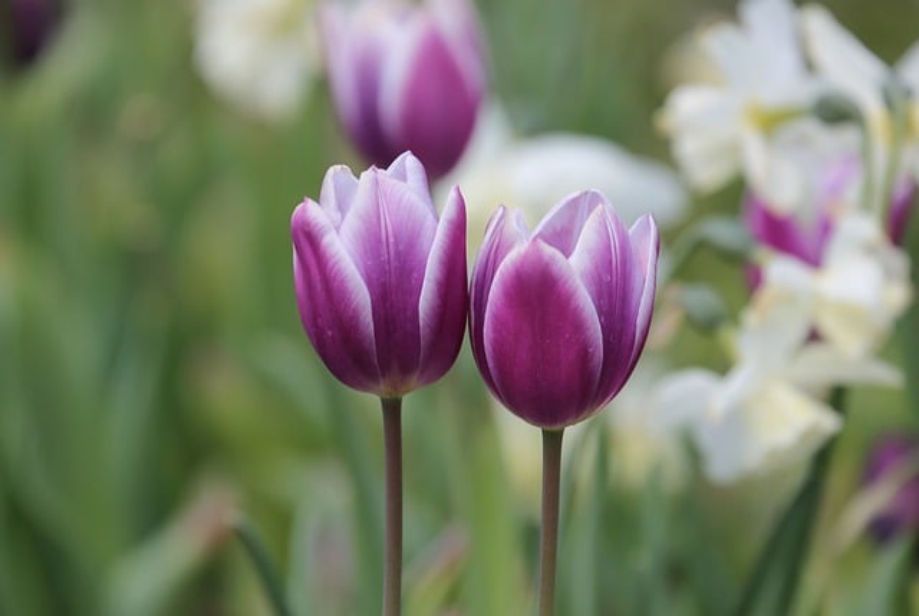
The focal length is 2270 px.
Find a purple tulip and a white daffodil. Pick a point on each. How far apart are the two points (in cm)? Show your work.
Purple tulip: pixel (382, 276), depth ≈ 50.4 cm
White daffodil: pixel (766, 395), depth ≈ 68.1 cm
Difference in the image plane ≈ 11.4 cm
Depth difference = 68.1 − 50.4 = 17.7 cm
Distance = √(difference in the image plane² + depth difference²) = √(11.4² + 17.7²) = 21.1 cm
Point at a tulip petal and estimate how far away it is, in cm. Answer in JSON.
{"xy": [391, 267], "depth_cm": 50.4}
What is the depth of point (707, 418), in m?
0.687
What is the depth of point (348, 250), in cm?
50.5
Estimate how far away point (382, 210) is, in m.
0.502
